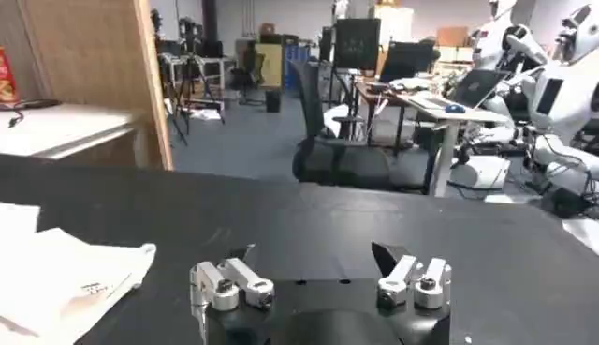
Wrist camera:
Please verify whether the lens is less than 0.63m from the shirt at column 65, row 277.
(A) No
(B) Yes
B

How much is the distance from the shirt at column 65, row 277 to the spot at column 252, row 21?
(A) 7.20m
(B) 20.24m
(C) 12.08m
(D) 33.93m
A

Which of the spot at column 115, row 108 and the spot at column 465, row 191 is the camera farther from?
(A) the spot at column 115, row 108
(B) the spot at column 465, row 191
B

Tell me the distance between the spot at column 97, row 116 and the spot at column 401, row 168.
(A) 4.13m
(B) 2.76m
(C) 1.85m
B

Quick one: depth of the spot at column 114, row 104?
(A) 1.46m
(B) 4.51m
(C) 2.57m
A

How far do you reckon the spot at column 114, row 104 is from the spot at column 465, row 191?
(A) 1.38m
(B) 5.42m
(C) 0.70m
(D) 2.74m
D

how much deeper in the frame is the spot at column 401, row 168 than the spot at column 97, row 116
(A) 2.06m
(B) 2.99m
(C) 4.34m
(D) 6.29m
A

